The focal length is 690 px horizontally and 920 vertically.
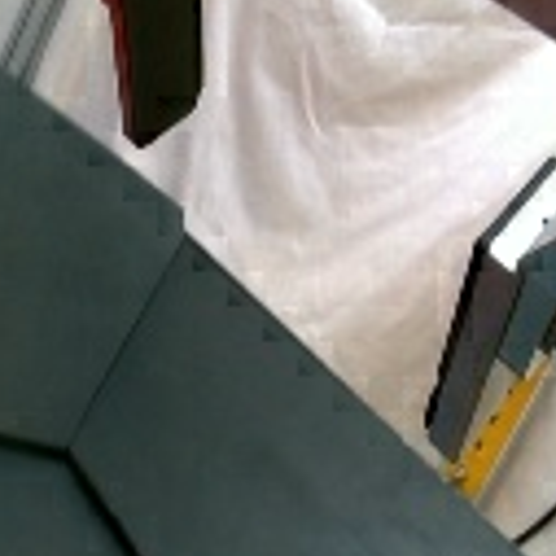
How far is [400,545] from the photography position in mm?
462

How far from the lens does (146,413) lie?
525mm

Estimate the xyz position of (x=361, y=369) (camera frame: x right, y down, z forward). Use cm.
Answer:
(7.6, 6.4, 63.3)

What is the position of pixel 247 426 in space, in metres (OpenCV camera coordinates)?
(-0.024, 0.086, 0.521)

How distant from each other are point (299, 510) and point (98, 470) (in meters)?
0.148

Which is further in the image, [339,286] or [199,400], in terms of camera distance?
[339,286]

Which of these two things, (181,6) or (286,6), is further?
(286,6)

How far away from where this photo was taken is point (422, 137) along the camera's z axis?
2.225ft

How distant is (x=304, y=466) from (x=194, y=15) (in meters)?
0.384

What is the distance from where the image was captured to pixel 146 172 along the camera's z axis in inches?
33.47

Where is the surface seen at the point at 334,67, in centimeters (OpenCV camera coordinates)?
(5.9, -16.3, 74.6)

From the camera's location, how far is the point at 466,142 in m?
0.657

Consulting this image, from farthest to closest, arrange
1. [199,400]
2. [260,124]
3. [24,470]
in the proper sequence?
1. [260,124]
2. [199,400]
3. [24,470]

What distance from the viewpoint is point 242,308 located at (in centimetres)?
60.6

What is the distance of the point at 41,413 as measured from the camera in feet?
1.590

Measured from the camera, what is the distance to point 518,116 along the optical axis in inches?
25.24

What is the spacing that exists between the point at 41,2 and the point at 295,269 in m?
0.529

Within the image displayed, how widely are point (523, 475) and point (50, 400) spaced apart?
0.386 m

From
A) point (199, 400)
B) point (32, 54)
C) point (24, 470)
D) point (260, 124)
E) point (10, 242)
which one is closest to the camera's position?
point (24, 470)

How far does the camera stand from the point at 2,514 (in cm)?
39.5

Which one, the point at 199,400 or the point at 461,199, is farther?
the point at 461,199

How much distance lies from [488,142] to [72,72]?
58.4 centimetres

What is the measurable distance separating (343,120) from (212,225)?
0.553 ft
